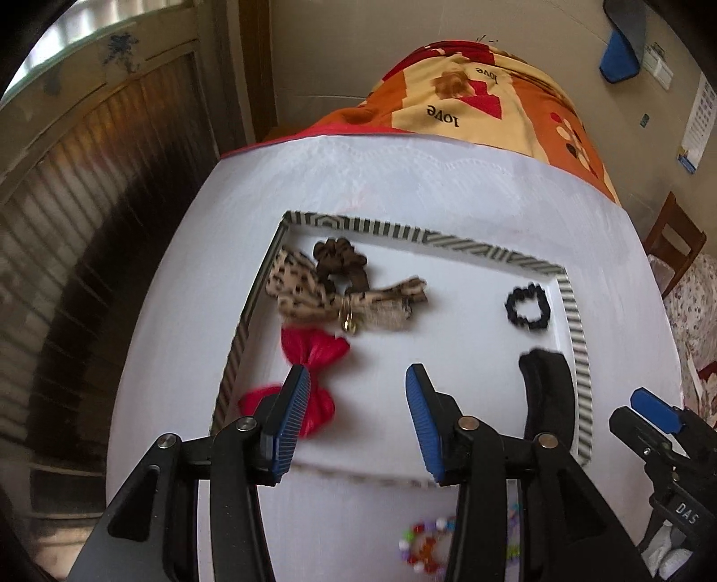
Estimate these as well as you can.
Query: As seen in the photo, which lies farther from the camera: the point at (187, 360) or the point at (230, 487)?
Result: the point at (187, 360)
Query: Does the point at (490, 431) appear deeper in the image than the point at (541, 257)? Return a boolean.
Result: false
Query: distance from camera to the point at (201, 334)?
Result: 231 mm
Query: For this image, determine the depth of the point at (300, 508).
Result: 168 mm
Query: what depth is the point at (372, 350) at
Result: 239 mm
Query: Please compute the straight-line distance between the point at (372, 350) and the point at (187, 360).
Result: 174 mm
